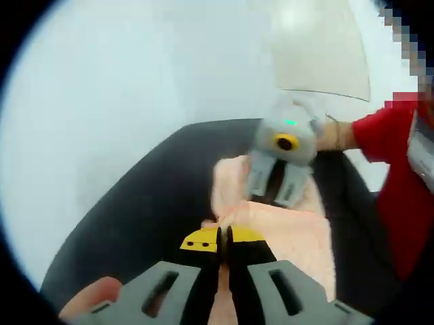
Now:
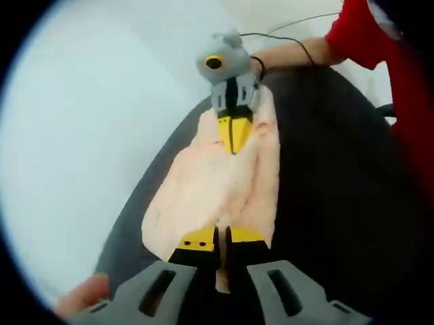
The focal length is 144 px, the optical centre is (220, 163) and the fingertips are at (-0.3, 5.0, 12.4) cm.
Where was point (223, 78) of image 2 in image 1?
[277, 156]
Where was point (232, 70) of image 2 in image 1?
[296, 158]
